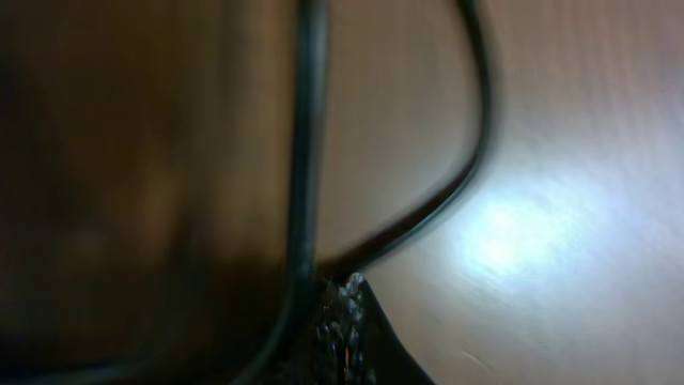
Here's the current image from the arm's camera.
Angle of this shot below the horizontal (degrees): 86
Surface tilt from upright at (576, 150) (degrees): 90
